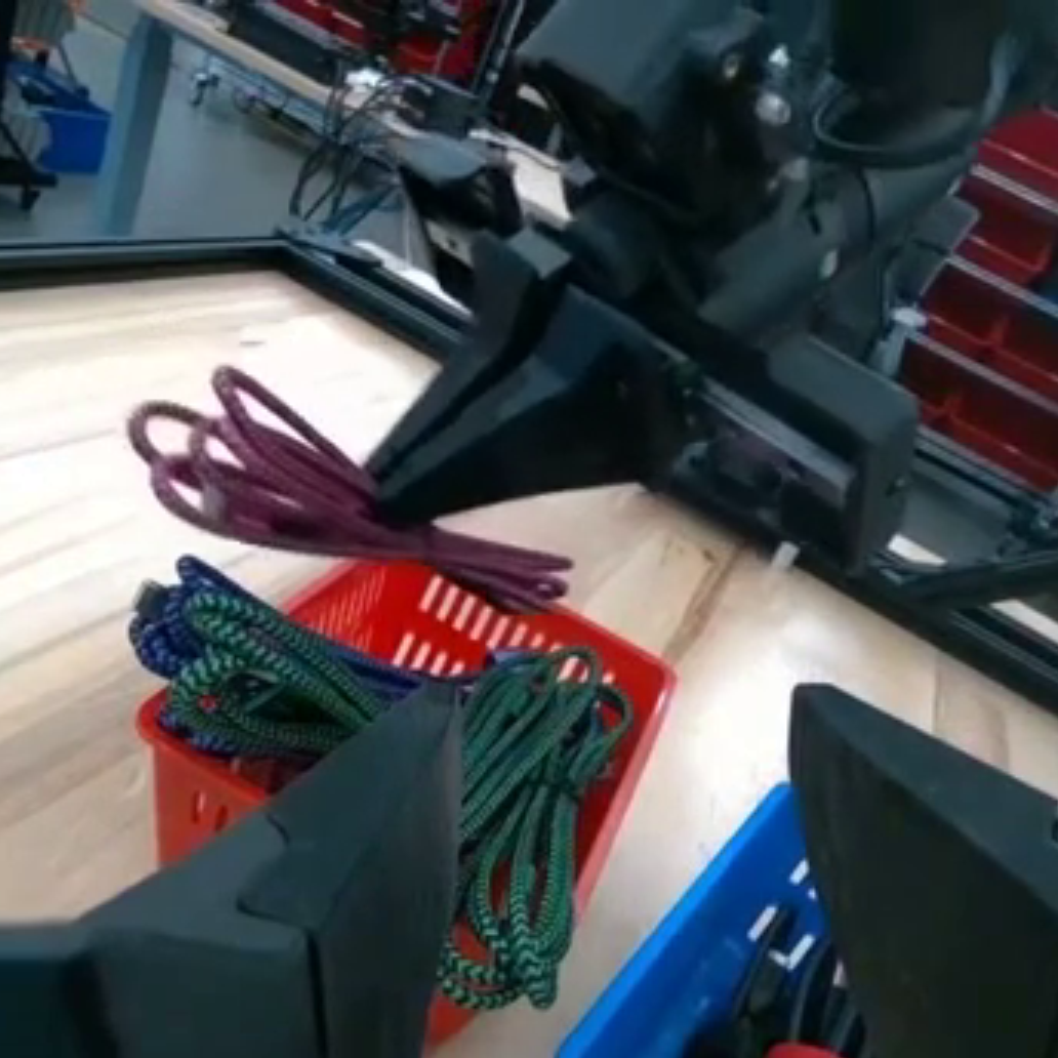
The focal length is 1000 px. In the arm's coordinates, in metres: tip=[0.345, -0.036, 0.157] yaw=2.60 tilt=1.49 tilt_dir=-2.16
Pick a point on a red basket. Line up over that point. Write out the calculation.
Red basket: at (358, 693)
Spot straight below the gripper: below the picture
Offset right in the picture ≈ -0.020 m
Offset up in the picture ≈ 0.099 m
Picture right, in the arm's axes = (cos(yaw), sin(yaw)) = (cos(2.60), sin(2.60)) = (-0.857, 0.516)
Picture up, in the arm's axes = (-sin(yaw), cos(yaw)) = (-0.516, -0.857)
Move = offset right × picture right + offset up × picture up = -0.020 × (-0.857, 0.516) + 0.099 × (-0.516, -0.857) = (-0.034, -0.095) m
New position = tip + move = (0.345, -0.036) + (-0.034, -0.095) = (0.311, -0.131) m
Distance to move = √((-0.034)² + (-0.095)²) = 0.101 m
Lined up to begin with (within 0.02 m)? 0.101 ≥ 0.02, so no
